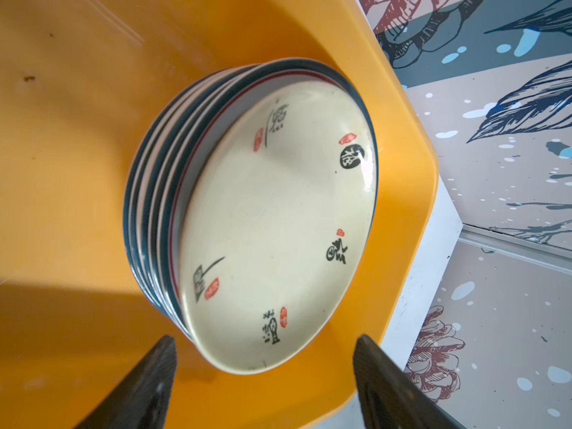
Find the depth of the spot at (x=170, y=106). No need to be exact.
about 12 cm
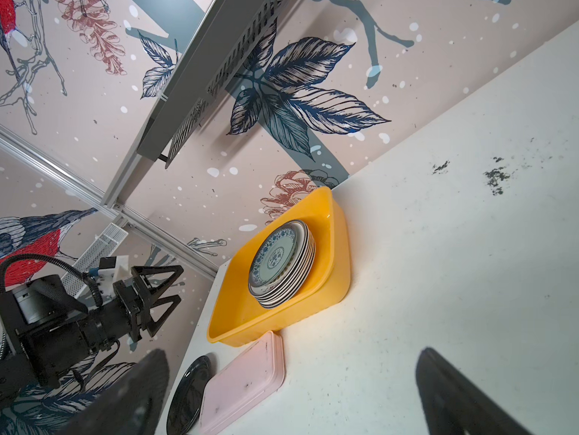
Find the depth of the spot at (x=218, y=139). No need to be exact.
about 64 cm
